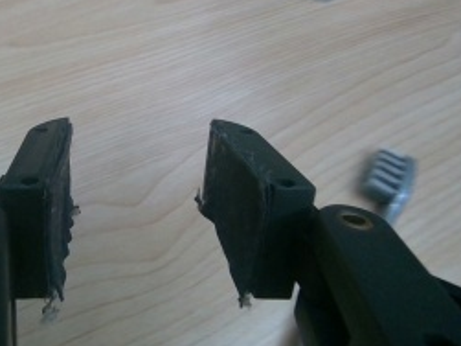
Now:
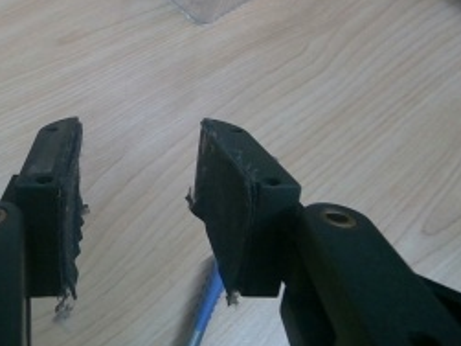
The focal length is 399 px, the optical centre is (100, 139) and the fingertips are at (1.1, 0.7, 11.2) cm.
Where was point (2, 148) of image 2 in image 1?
[86, 104]
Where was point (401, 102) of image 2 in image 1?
out of view
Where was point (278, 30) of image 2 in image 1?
[413, 16]
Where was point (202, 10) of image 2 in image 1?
out of view
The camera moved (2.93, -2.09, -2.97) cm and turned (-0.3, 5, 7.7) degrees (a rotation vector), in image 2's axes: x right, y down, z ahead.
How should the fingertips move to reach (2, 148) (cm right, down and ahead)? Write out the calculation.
Match in image 1: (86, 104)
Lens distortion: small
With the camera's turn undone = (86, 104) rotated by (0.3, -5, -7.7) degrees = (46, 106)
Parallax in x = 46 - 2 = 44 px
Pixels from centre = 46 - 100 = -54 px
Depth = (focal length * move right - pixels from centre * move ahead) / parallax = (399 * 2.93 - (-54) * (-2.97)) / 44 = (1169.07 - 160.38) / 44 = 1008.69 / 44 = 22.9 cm
Right of the camera = (x - centre x) * depth / focal length = (2 - 100) * 22.9 / 399 = -5.6 cm
Down from the camera = (y - centre y) * depth / focal length = (148 - 139) * 22.9 / 399 = 0.5 cm
From the fingertips = (right, down, depth) - fingertips = (-5.6, 0.5, 22.9) - (1.1, 0.7, 11.2) = (-6.7, -0.2, 11.7) cm
Would closing now pinch that exact spot? no
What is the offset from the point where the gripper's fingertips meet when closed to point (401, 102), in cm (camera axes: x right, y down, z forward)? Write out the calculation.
Match in image 1: out of view, so can't triangulate
Depth: about 26.1 cm
Right of the camera: about 19.9 cm
Down from the camera: about -2.5 cm
From the fingertips = (right, down, depth) - fingertips = (19.9, -2.5, 26.1) - (1.1, 0.7, 11.2) = (18.8, -3.2, 14.9) cm
Would closing now pinch that exact spot? no
